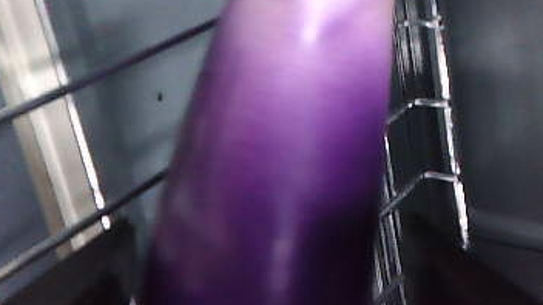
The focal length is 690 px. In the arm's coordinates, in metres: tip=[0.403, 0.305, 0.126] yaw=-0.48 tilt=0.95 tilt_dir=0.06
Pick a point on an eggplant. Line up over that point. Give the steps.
Eggplant: pixel (286, 168)
Going straight down, the gripper lands at: (272, 240)
Gap right in the image ≈ -0.018 m (measured parallel to the ground, though from here the point appears right of the landing spot)
Gap up in the image ≈ 0.014 m
Image right, in the arm's axes = (cos(yaw), sin(yaw)) = (cos(-0.48), sin(-0.48)) = (0.887, -0.462)
Image up, in the arm's axes = (-sin(yaw), cos(yaw)) = (0.462, 0.887)
Move = gap right · image right + gap up · image up = -0.018 · (0.887, -0.462) + 0.014 · (0.462, 0.887) = (-0.009, 0.021) m
Target = tip + move = (0.403, 0.305) + (-0.009, 0.021) = (0.394, 0.326) m
Distance to move = √((-0.009)² + 0.021²) = 0.023 m
Lined up already (within 0.02 m)? 0.023 ≥ 0.02, so no
